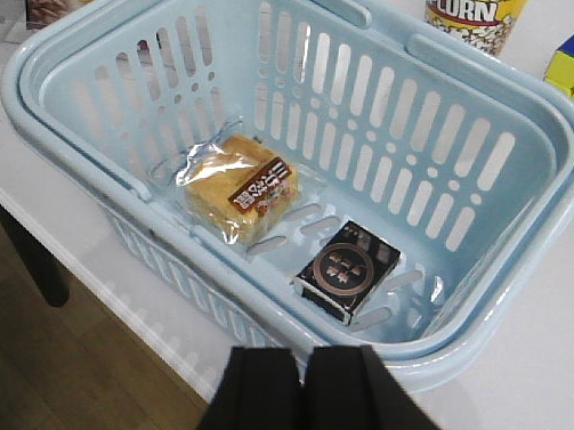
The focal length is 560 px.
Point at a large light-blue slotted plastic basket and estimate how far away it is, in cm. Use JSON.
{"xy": [457, 156], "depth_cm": 40.2}
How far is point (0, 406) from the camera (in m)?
1.161
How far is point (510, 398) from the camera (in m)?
0.428
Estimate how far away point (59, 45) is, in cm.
35.4
